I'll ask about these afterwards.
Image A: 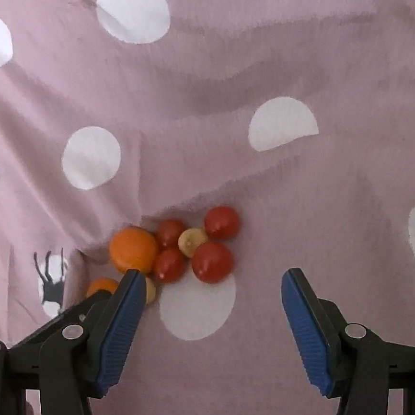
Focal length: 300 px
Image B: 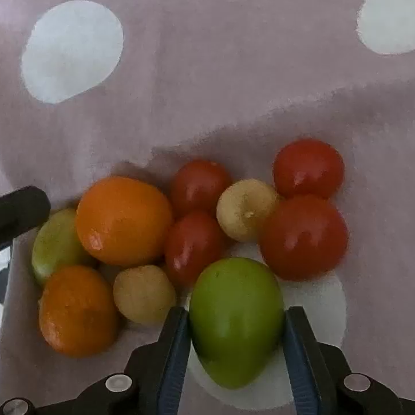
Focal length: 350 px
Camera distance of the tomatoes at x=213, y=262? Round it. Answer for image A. Around 21 centimetres.
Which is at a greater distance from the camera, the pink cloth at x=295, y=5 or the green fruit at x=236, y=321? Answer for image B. The pink cloth.
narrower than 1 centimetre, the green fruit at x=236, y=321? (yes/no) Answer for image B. No.
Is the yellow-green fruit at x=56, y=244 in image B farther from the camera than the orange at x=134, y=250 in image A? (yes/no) No.
